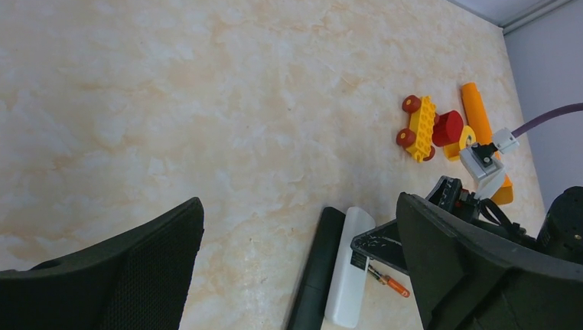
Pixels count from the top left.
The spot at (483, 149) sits 33.6 centimeters from the camera.
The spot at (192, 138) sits 34.3 centimeters from the camera.
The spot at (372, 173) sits 46.1 centimeters from the camera.
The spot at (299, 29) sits 44.9 centimeters from the camera.
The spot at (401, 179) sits 49.0 centimeters from the camera.
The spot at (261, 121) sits 38.8 centimeters from the camera.
